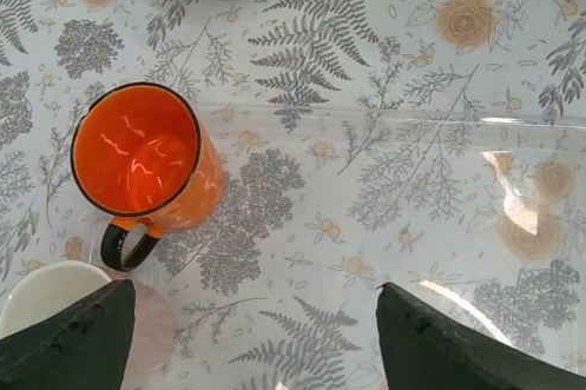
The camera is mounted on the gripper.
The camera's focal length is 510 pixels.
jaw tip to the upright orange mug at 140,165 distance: 28 cm.
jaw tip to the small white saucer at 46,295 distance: 19 cm.
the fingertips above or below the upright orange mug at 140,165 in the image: Below.
